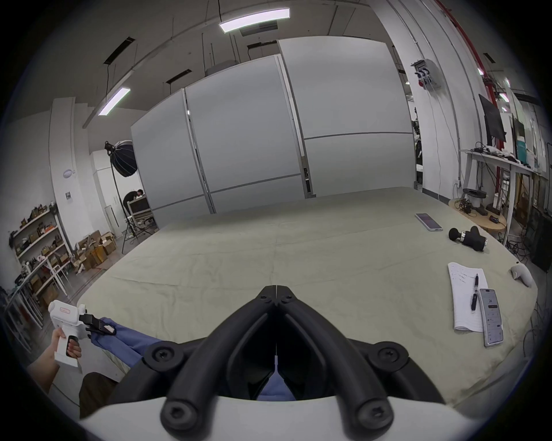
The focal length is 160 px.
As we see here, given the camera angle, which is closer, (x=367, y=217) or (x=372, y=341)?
(x=372, y=341)

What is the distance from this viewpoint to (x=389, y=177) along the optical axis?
1342 mm

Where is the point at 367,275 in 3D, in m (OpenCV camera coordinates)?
(0.246, 0.145, 0.379)

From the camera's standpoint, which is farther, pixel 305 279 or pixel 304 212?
pixel 304 212

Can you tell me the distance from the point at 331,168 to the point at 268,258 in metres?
1.161

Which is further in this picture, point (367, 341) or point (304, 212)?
point (304, 212)

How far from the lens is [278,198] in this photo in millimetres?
1576

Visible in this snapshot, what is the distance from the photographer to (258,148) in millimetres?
1403

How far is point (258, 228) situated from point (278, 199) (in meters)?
0.817

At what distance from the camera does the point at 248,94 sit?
120.1cm

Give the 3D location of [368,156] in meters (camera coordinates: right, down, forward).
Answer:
(0.865, -0.603, 1.298)

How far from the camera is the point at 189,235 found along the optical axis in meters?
0.914

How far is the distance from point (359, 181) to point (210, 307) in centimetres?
153.3

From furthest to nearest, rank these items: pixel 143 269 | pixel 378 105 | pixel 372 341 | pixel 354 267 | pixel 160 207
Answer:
pixel 160 207 > pixel 378 105 > pixel 143 269 > pixel 354 267 > pixel 372 341

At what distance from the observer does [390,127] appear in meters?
1.150

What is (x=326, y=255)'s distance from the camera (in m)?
0.501

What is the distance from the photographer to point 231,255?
0.619 metres

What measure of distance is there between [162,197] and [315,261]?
1977 mm

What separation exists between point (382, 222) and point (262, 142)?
1.208m

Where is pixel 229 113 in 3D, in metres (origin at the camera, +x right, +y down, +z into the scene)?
(-0.438, -1.008, 1.287)

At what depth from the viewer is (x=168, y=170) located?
60.87 inches

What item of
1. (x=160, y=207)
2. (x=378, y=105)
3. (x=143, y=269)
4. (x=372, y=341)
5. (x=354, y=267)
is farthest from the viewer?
(x=160, y=207)

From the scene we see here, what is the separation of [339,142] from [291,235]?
1.107 m
